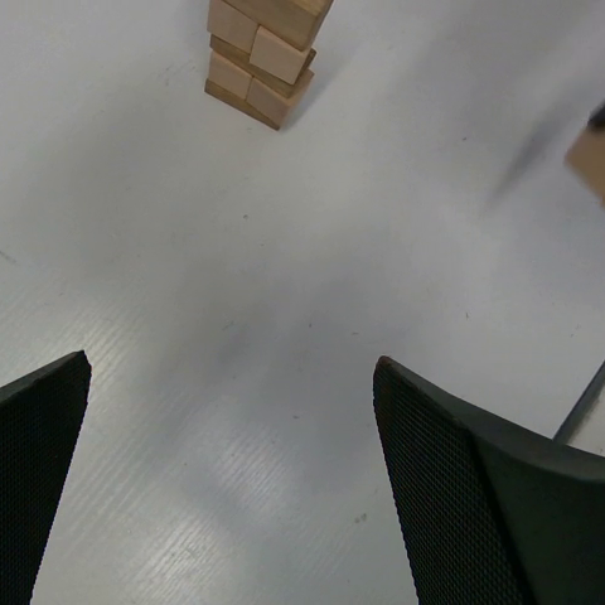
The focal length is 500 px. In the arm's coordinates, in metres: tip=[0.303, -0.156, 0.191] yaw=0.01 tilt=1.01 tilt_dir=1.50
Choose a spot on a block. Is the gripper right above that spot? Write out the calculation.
Block: at (228, 24)
Spot straight below the gripper: (203, 365)
Offset right in the image ≈ 0.006 m
Offset up in the image ≈ 0.189 m
Image right, in the arm's axes = (cos(yaw), sin(yaw)) = (cos(0.01), sin(0.01)) = (1.000, 0.010)
Image up, in the arm's axes = (-sin(yaw), cos(yaw)) = (-0.010, 1.000)
Move = offset right × image right + offset up × image up = 0.006 × (1.000, 0.010) + 0.189 × (-0.010, 1.000) = (0.004, 0.189) m
Target = tip + move = (0.303, -0.156) + (0.004, 0.189) = (0.307, 0.033) m
Length of the move = √(0.004² + 0.189²) = 0.189 m
Lined up (within 0.02 m)? 0.189 ≥ 0.02, so no
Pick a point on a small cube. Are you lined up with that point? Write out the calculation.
Small cube: at (272, 56)
Spot straight below the gripper: (203, 365)
Offset right in the image ≈ 0.031 m
Offset up in the image ≈ 0.174 m
Image right, in the arm's axes = (cos(yaw), sin(yaw)) = (cos(0.01), sin(0.01)) = (1.000, 0.010)
Image up, in the arm's axes = (-sin(yaw), cos(yaw)) = (-0.010, 1.000)
Move = offset right × image right + offset up × image up = 0.031 × (1.000, 0.010) + 0.174 × (-0.010, 1.000) = (0.029, 0.174) m
Target = tip + move = (0.303, -0.156) + (0.029, 0.174) = (0.332, 0.018) m
Length of the move = √(0.029² + 0.174²) = 0.176 m
Lined up (within 0.02 m)? 0.176 ≥ 0.02, so no
